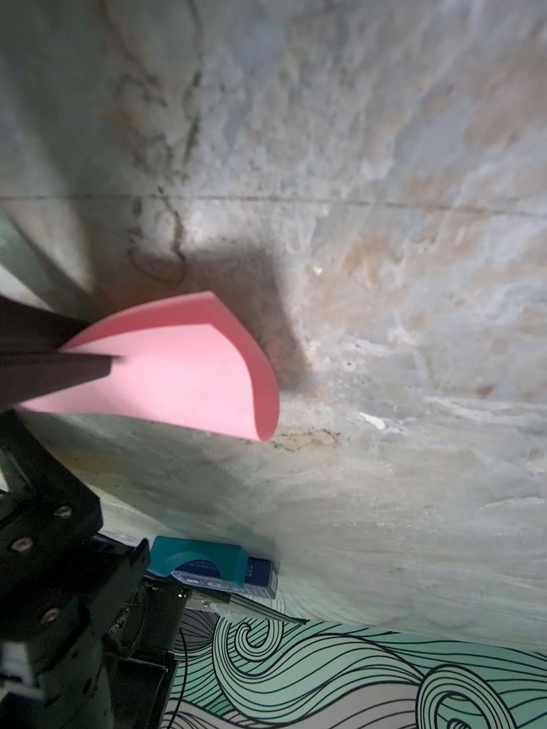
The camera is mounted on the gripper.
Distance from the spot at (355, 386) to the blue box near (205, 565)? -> Around 9.6 inches.
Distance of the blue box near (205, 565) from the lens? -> Looks like 10.4 inches.
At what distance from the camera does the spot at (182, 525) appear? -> Close to 9.5 inches.
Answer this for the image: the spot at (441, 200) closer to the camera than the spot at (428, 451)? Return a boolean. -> True
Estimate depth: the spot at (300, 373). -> Roughly 3.9 inches from the viewpoint.
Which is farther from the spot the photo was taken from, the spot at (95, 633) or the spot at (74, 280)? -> The spot at (95, 633) is farther.
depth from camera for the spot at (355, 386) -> It's roughly 3.9 inches from the lens.
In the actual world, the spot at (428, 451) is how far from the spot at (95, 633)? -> Around 6.1 inches.
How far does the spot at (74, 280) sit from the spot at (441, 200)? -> Around 3.4 inches, point to point.
